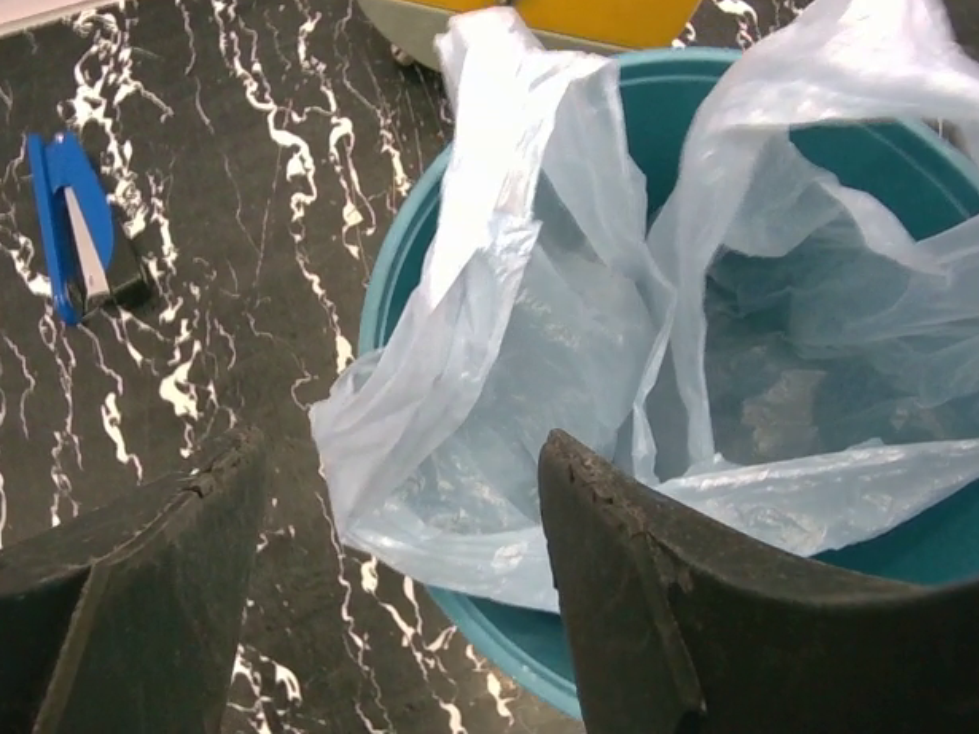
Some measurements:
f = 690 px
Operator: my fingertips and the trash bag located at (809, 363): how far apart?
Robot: About 218 mm straight-line.
